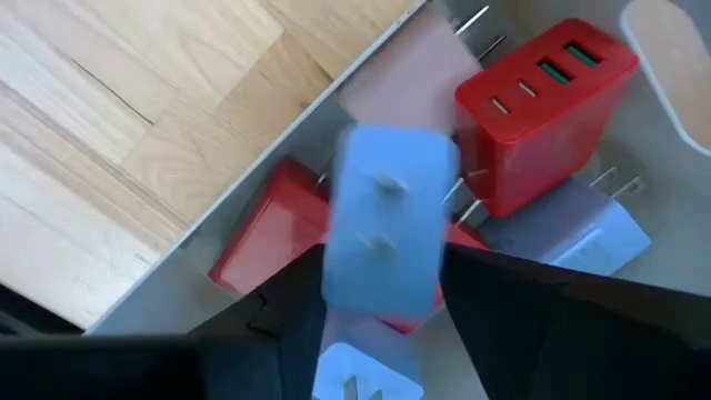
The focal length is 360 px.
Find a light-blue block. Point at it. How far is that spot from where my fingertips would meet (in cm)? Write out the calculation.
Where the fingertips would meet: at (389, 260), depth ~ 10.9 cm
Light-blue block: at (398, 161), depth ~ 8.7 cm
Forward = object depth - fingertip depth = 8.7 - 10.9 = -2.2 cm
Right of the fingertips ~ 0.0 cm
Down from the fingertips ~ -2.7 cm
Straight-line distance = sqrt(forward**2 + right**2 + down**2) = sqrt((-2.2)**2 + 0.0**2 + (-2.7)**2) = 3.5 cm
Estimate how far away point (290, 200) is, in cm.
14.1
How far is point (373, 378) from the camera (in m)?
0.138
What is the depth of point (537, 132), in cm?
10.4
